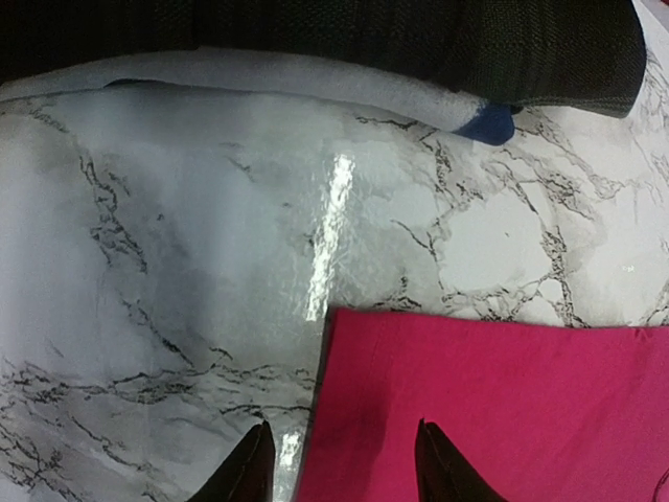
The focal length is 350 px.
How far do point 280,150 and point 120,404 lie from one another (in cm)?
9.9

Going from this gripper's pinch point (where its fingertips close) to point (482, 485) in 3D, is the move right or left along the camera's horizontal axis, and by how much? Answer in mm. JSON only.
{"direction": "right", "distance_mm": 28}

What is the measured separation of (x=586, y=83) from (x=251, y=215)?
108 mm

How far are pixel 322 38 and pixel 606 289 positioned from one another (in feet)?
0.59

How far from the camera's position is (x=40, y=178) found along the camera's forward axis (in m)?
0.08

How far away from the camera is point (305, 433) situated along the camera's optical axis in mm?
112

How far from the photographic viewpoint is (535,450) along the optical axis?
0.458 feet

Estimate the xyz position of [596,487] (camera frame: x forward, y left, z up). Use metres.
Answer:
(0.162, -0.175, -0.158)

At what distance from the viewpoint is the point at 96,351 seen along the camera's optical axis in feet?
0.30

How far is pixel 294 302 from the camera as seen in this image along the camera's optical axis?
108 mm

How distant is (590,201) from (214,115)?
0.551 feet

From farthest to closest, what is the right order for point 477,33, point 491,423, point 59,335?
point 491,423
point 59,335
point 477,33

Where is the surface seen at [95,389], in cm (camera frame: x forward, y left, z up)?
(9.3, 8.2, -4.4)

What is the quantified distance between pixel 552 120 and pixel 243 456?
174 mm

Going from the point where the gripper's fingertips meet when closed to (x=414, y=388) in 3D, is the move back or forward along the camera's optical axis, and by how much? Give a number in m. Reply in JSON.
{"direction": "forward", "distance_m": 0.027}

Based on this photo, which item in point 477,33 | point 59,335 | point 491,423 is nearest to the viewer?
point 477,33

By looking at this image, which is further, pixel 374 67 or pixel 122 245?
pixel 122 245

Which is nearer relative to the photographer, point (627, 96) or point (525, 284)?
point (627, 96)

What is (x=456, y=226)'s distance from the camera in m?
0.12

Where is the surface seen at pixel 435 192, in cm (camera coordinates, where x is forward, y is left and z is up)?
(11.9, -3.3, 2.3)

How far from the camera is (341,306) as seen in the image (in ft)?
0.37

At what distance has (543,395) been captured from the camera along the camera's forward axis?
0.14 meters

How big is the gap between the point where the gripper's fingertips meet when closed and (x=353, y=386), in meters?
0.02

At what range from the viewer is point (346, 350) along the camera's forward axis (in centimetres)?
11.3

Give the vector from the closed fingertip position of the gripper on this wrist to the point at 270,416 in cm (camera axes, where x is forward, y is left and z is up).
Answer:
(1.5, 2.5, 0.0)

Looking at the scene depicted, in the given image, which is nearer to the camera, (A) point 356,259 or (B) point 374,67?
(B) point 374,67

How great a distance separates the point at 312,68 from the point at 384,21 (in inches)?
1.03
